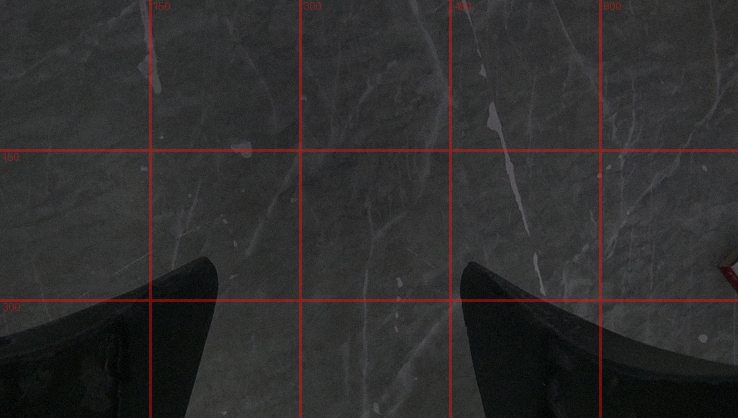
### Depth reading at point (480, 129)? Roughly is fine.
32 centimeters

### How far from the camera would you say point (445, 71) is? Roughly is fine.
32 centimeters

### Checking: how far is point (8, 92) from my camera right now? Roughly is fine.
26 centimeters

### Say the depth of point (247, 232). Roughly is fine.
28 centimeters

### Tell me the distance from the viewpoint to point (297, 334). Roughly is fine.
28 centimeters

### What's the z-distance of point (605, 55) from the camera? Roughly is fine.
34 centimeters

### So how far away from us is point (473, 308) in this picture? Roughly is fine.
13 centimeters

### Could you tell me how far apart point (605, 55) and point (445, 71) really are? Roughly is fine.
13 centimeters

